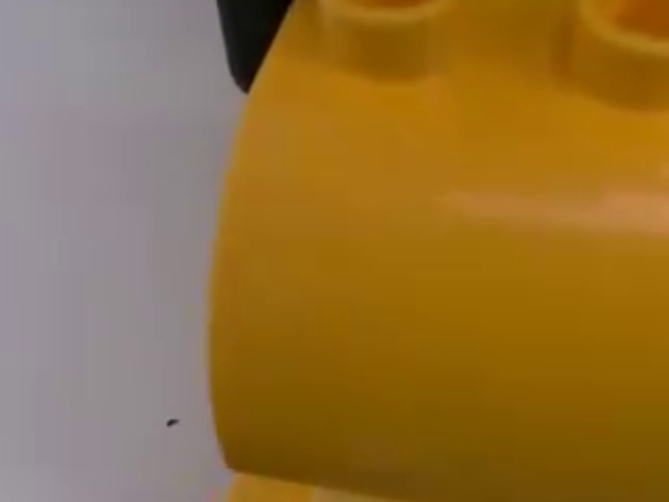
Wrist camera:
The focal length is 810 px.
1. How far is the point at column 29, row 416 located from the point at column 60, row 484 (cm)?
1.2 cm
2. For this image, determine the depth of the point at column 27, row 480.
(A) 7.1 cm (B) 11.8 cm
(B) 11.8 cm
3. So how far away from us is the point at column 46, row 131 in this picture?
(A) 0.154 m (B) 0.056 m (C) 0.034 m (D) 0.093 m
(A) 0.154 m
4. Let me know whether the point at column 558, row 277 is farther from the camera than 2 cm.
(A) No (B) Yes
(B) Yes
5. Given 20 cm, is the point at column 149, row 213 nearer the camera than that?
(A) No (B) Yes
(B) Yes
